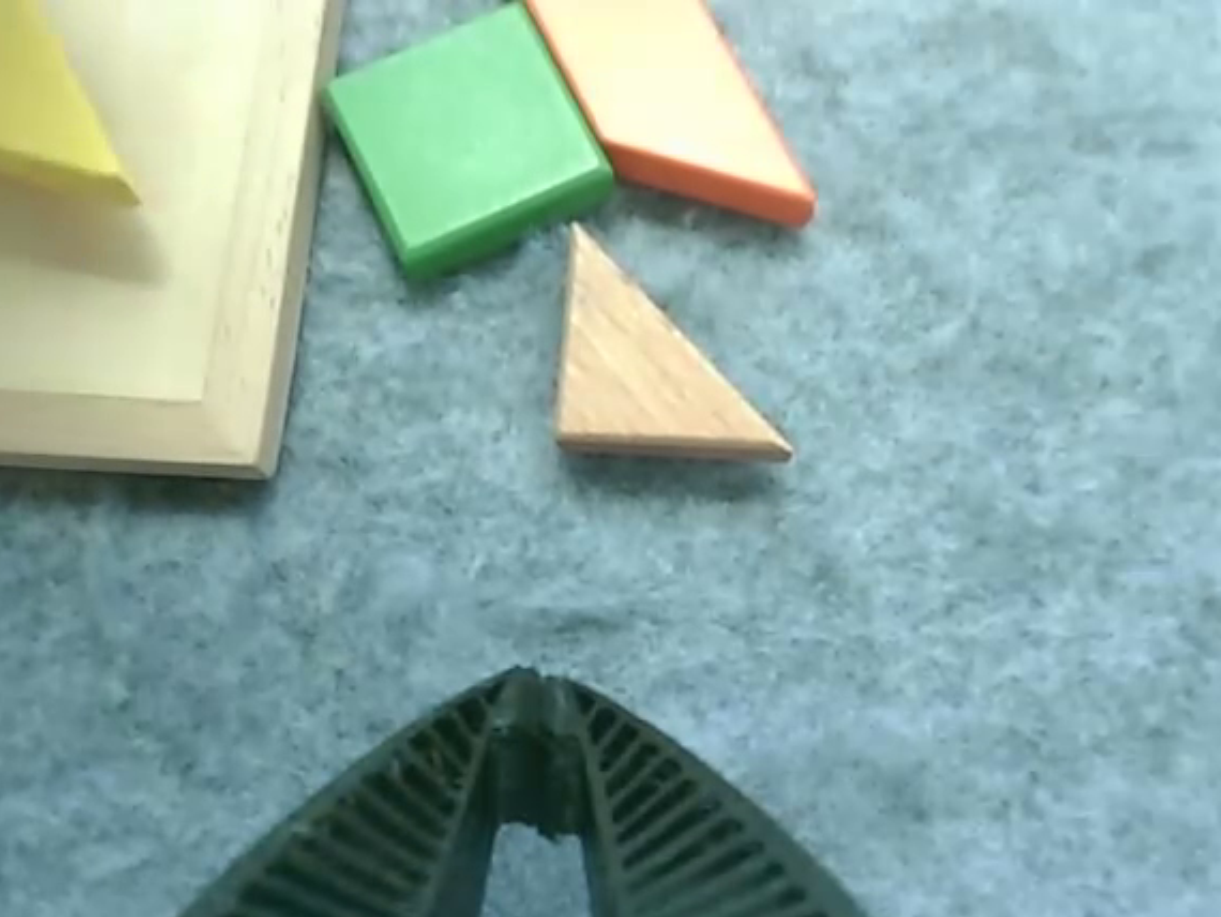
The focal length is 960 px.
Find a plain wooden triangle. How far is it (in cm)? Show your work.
Position in the image: (630, 365)
Edge pixels: (570, 448), (685, 337)
Size in the image = √((685 − 570)² + (448 − 337)²) = 160 px
Actual size ≈ 2.4 cm
Depth = focal length × actual size ÷ size in the image = 960 × 2.4 ÷ 160 = 14.4 cm
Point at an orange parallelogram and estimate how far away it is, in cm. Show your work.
Position in the image: (665, 97)
Edge pixels: (605, 148), (740, 69)
Size in the image = √((740 − 605)² + (148 − 69)²) = 156 px
Actual size ≈ 2.6 cm
Depth = focal length × actual size ÷ size in the image = 960 × 2.6 ÷ 156 = 16.0 cm
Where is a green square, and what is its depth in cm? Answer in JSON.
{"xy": [468, 133], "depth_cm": 15.3}
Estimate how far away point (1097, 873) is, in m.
0.138
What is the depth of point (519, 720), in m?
0.115
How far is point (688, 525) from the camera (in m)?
0.149
